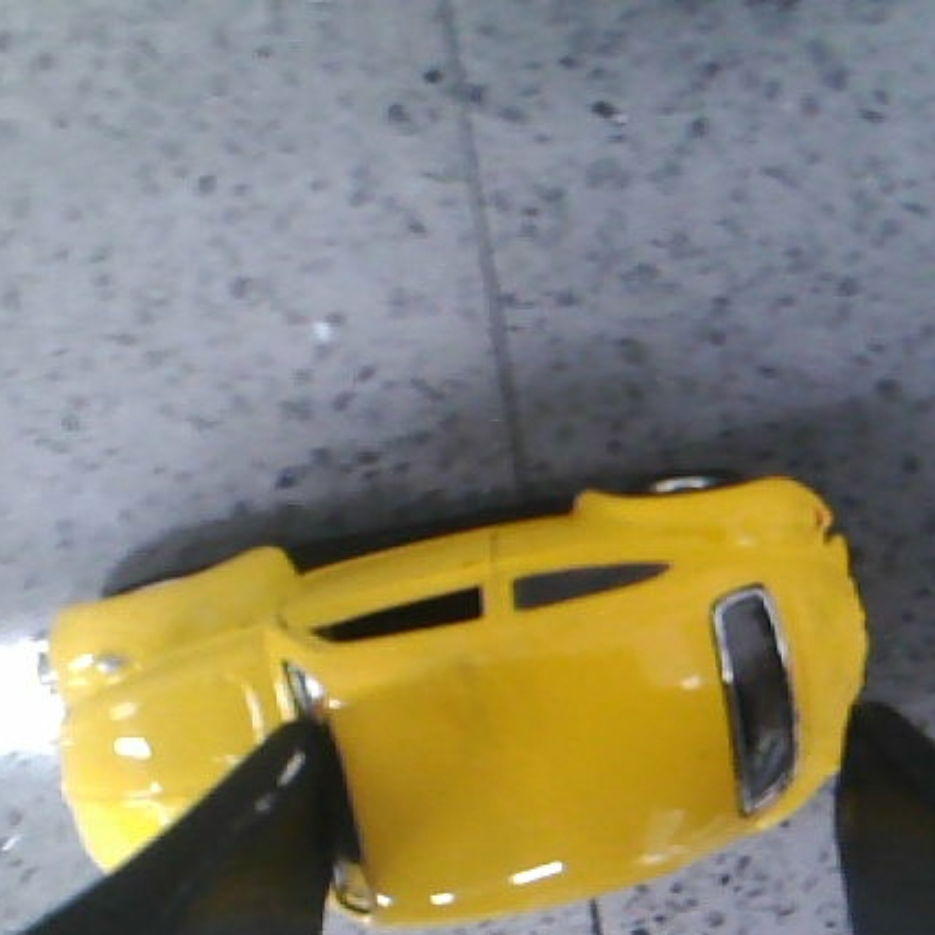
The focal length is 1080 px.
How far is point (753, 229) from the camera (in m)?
0.148
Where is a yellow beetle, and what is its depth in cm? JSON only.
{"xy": [573, 701], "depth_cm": 11.1}
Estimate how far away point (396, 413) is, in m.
0.148
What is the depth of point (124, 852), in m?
0.121
